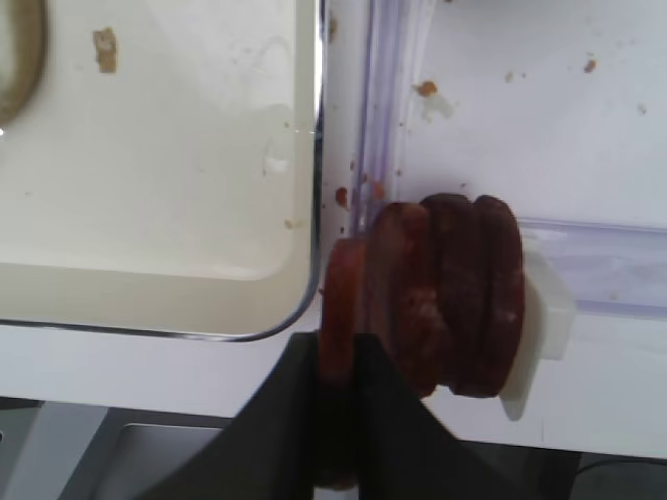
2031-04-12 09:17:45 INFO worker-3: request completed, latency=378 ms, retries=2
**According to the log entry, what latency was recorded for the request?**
The recorded latency was 378 ms.

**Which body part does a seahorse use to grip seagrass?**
Its tail

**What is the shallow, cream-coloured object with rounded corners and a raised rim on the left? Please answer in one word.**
Tray

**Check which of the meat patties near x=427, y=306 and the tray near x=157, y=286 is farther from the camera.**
For the meat patties near x=427, y=306 versus the tray near x=157, y=286, the deeper object is the tray.

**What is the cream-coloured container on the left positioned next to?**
The cream-coloured container is next to a translucent purple strip.

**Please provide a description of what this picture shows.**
The picture shows a close view of dark reddish-brown, rounded slices grouped together near a cream-coloured tray and translucent purple strips on a white surface scattered with crumbs.

